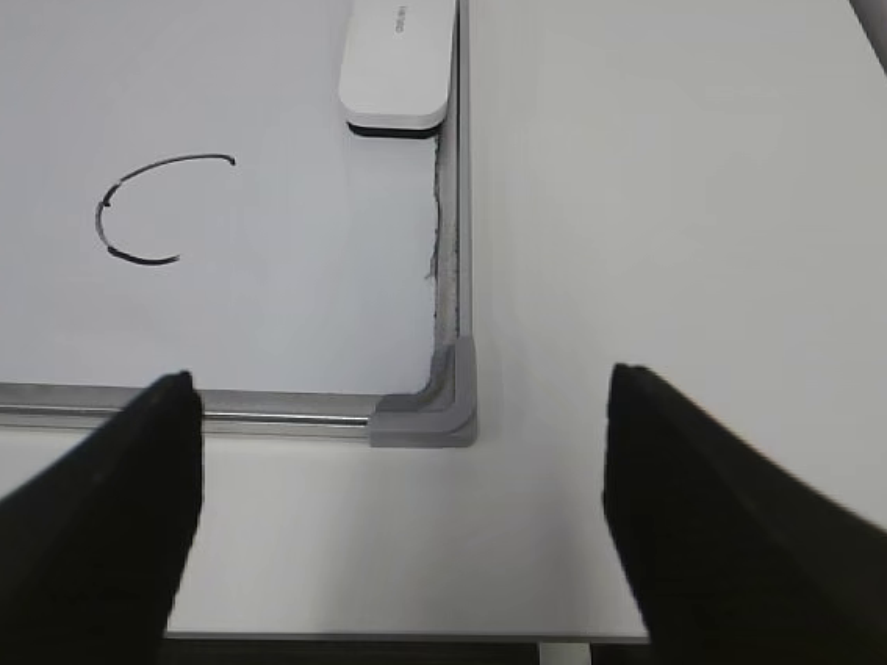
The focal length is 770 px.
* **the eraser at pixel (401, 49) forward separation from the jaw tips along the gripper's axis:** 0.360 m
